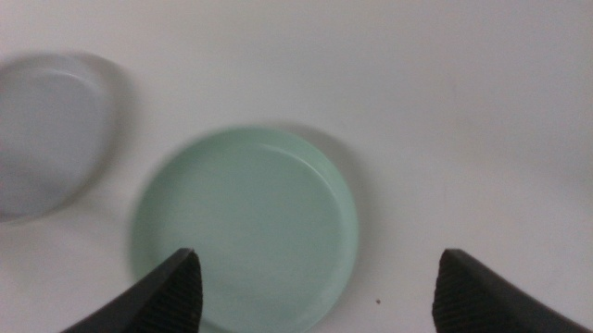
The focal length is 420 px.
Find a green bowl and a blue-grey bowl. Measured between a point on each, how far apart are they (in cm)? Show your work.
Green bowl: pixel (246, 227), depth ≈ 34.9 cm
Blue-grey bowl: pixel (46, 130), depth ≈ 42.0 cm
Gap across the image ≈ 22.4 cm
Depth gap = 42.0 - 34.9 = 7.1 cm
Total distance = √(gap across the image² + depth gap²) = √(22.4² + 7.1²) = 23.5 cm
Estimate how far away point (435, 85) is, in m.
0.382
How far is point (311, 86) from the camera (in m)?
0.400
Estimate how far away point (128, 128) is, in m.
0.410
